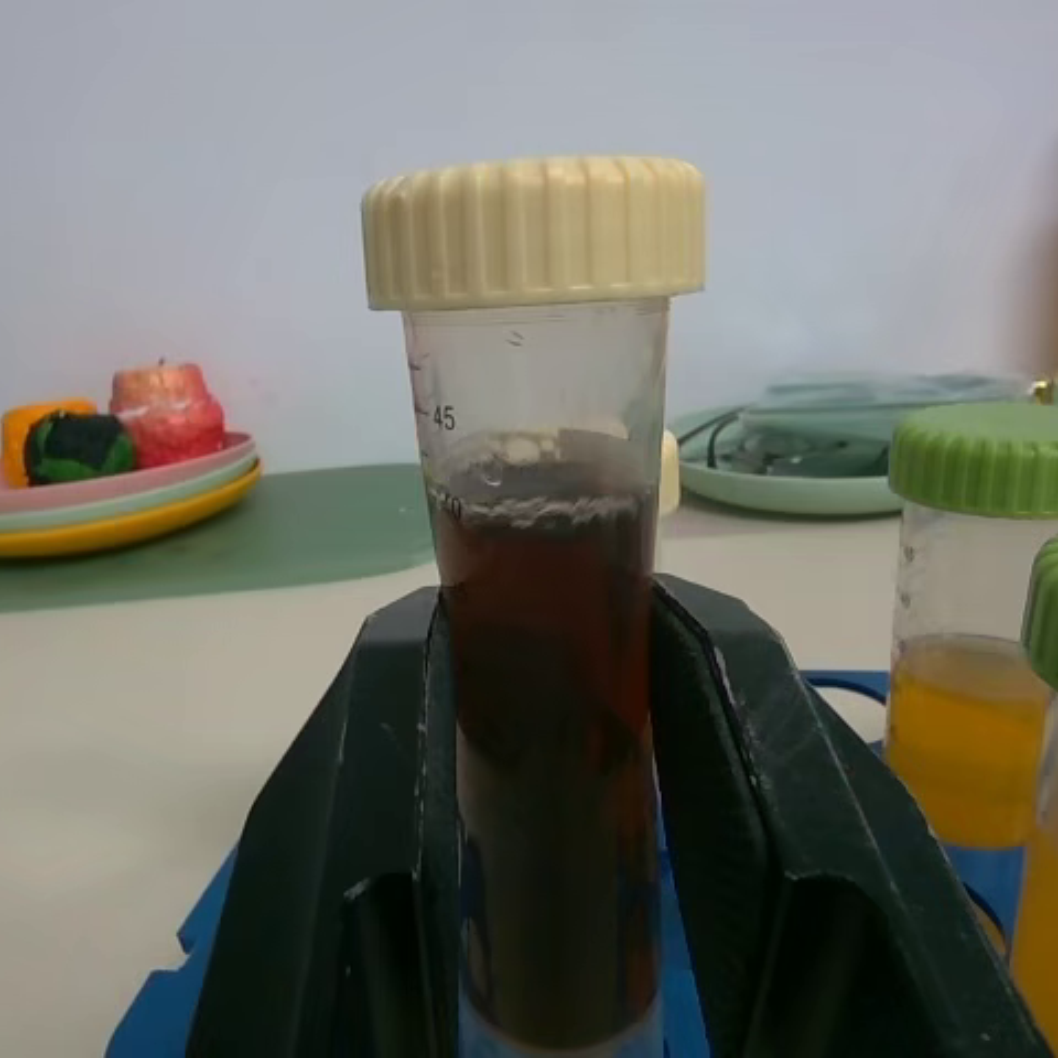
**Question:** What's your best estimate of how long the cream cap is?
**Answer:** Approximately 3.1 centimeters

**Question:** How much jaw opening does the cream cap require?
**Answer:** Approximately 1.1 centimeters

**Question:** what depth is the cream cap at
**Answer:** Approximately 7.4 centimeters

